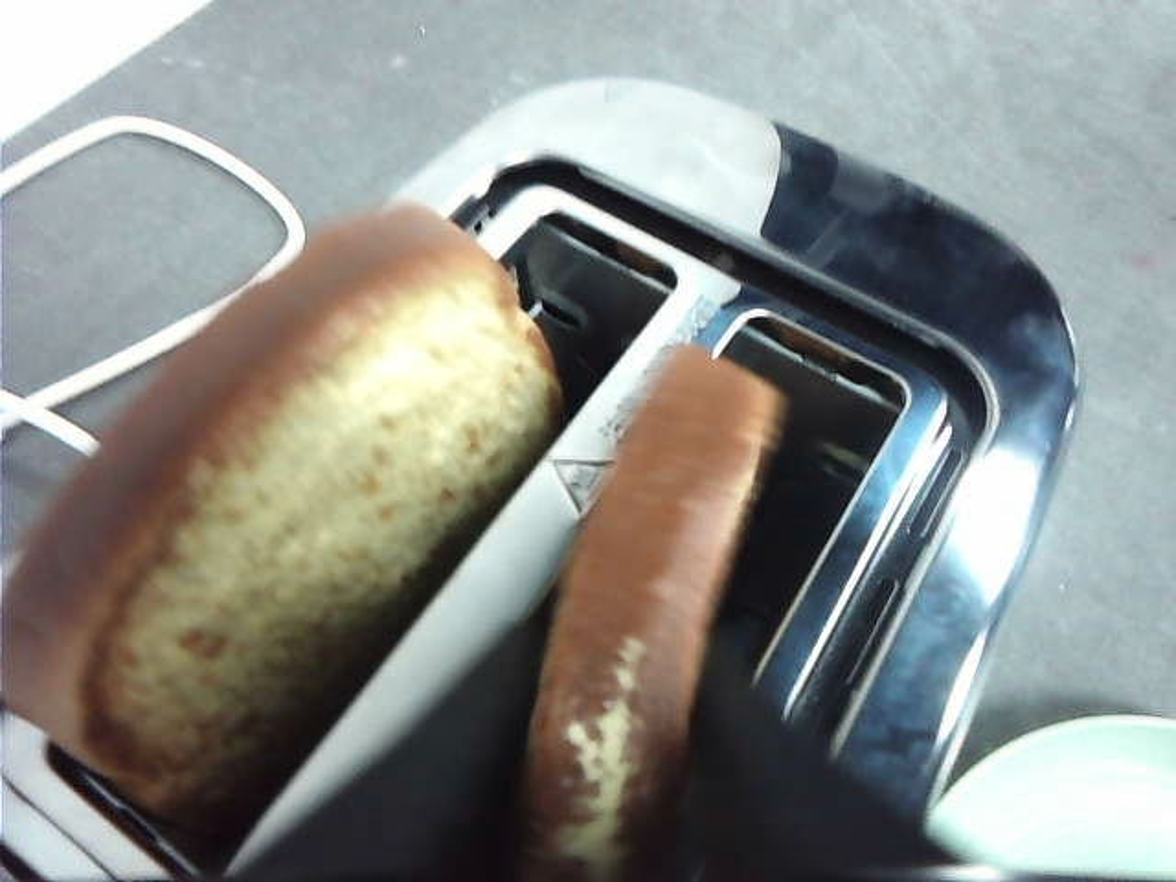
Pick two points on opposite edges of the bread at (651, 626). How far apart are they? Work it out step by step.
Real size ≈ 1.7 cm
Endpoints: (559, 600), (707, 642)
Size in the image = sqrt((707 - 559)^2 + (642 - 600)^2) = 154 px
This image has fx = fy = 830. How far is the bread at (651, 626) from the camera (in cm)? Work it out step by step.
Depth = focal length * real size / size in the image = 830 * 1.7 / 154 = 9.2 cm
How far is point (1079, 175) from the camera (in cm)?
45.4
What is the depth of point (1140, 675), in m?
0.322
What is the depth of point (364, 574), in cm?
14.1
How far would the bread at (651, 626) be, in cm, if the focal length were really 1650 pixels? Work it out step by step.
Depth = focal length * real size / size in the image = 1650 * 1.7 / 154 = 18.2 cm
